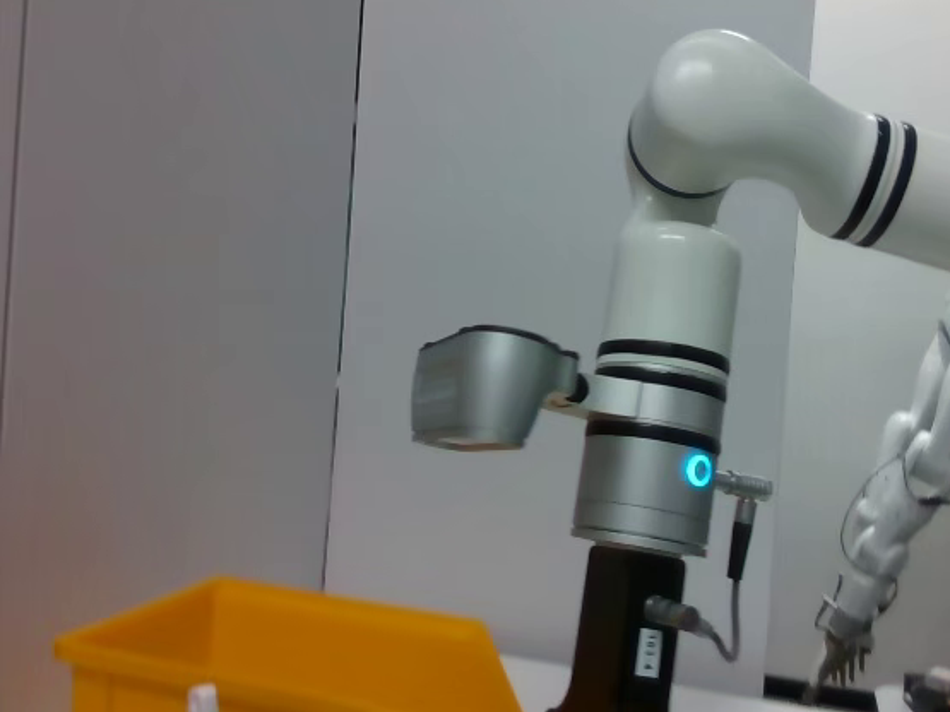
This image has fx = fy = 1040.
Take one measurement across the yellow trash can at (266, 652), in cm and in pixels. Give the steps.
Physical span ≈ 22.9 cm
Edges: (55, 652), (497, 652)
Span in pixels = 497 - 55 = 442 px
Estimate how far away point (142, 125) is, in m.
0.658
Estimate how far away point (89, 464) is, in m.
0.634
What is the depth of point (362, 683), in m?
0.616
